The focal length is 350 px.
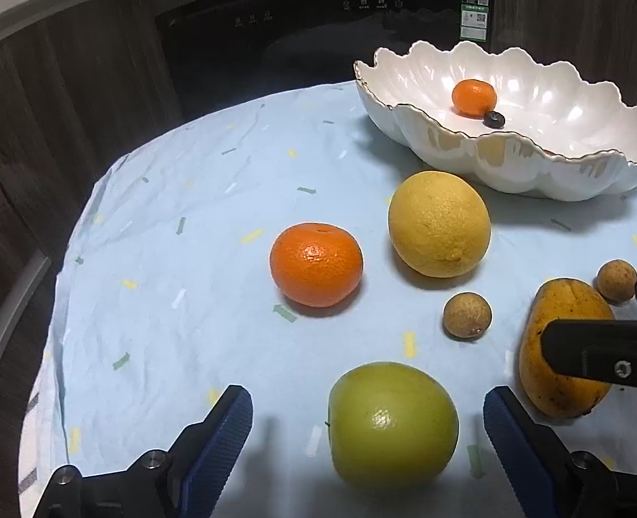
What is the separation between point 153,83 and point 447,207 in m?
0.693

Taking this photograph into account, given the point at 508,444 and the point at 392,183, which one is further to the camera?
the point at 392,183

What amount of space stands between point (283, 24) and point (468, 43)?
0.322 m

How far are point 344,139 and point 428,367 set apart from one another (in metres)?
0.228

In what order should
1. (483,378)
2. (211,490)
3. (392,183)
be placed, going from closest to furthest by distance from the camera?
(211,490), (483,378), (392,183)

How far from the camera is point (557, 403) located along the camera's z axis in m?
0.102

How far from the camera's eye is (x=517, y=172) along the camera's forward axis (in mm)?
175

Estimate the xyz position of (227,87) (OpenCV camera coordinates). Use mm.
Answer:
(-185, -336, 603)

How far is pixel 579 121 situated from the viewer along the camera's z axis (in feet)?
0.895

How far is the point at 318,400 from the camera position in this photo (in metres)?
0.144

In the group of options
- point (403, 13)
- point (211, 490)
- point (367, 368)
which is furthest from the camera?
point (403, 13)

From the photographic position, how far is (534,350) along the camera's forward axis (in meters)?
0.117

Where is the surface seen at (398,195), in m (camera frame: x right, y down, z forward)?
(0.041, -0.033, 0.174)

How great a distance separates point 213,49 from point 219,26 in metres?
0.050

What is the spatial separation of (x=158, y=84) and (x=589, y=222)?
0.747m

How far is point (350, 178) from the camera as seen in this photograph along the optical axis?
260 mm

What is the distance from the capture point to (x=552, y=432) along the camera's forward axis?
0.218 ft

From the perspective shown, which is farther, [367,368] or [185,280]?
[185,280]

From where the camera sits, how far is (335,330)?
0.554ft

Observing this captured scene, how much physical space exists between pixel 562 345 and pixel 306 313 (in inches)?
4.86

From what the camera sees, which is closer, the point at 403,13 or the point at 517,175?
the point at 517,175

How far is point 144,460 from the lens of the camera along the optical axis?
0.221ft

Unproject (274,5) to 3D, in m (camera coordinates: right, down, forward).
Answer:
(-0.090, -0.431, 0.470)
